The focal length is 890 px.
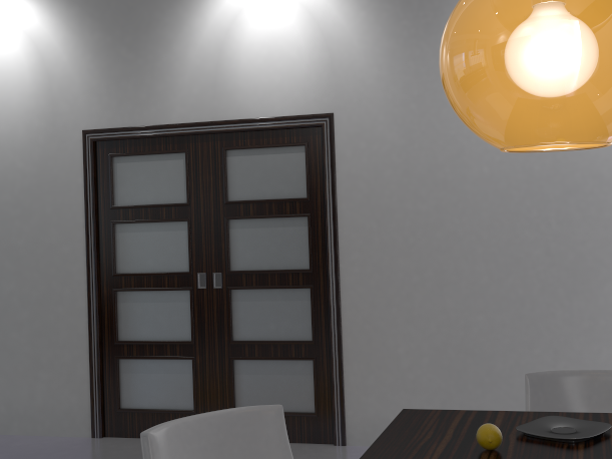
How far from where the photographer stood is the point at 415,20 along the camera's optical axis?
210 inches

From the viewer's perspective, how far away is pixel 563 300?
5.13m

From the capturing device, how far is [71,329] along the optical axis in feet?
20.0

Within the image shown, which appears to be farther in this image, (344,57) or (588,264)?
(344,57)

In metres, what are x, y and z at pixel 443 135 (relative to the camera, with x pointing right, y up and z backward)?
(0.83, 0.56, -5.31)

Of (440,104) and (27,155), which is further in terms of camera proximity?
(27,155)

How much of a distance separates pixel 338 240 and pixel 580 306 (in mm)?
1498

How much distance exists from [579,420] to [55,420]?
4393mm

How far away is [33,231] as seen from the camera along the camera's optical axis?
20.3 ft

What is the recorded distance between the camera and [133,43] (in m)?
5.91

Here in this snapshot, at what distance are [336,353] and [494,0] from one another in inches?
173

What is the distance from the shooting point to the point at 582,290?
200 inches

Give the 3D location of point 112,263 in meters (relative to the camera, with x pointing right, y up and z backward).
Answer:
(-1.29, -0.22, -6.02)

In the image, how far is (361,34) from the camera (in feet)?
17.9

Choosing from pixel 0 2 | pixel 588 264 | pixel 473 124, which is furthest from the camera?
pixel 0 2

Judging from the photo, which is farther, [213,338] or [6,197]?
[6,197]

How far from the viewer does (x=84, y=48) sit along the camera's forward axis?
603cm

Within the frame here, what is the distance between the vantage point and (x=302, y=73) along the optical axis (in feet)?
18.2

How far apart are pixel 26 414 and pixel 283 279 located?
2083 millimetres

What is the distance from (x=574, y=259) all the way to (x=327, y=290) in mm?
1516

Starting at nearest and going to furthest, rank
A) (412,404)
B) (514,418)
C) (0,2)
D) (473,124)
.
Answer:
(473,124) < (514,418) < (412,404) < (0,2)

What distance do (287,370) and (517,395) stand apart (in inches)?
56.5

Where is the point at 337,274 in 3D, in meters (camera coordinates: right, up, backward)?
(0.19, -0.28, -5.52)
